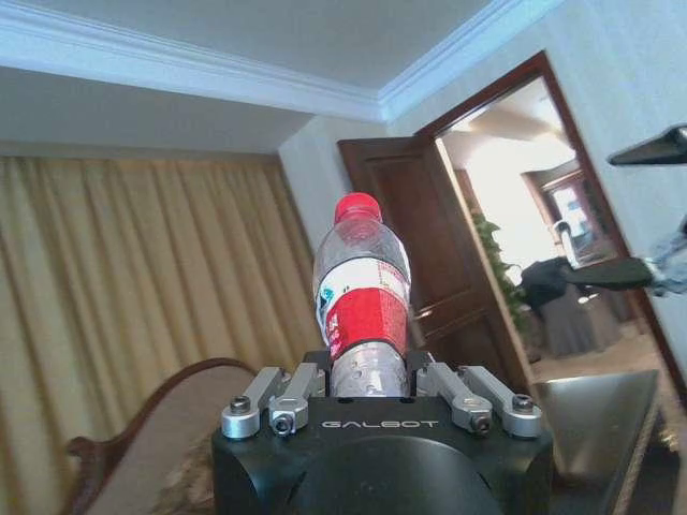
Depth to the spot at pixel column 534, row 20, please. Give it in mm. 2341mm
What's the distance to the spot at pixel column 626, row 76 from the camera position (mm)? 2103mm
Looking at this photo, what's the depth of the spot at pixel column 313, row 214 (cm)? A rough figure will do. 269cm
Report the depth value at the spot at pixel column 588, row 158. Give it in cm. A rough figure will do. 228cm
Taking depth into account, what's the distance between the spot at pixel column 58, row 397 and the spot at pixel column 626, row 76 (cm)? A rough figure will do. 311cm
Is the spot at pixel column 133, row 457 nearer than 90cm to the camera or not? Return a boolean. false
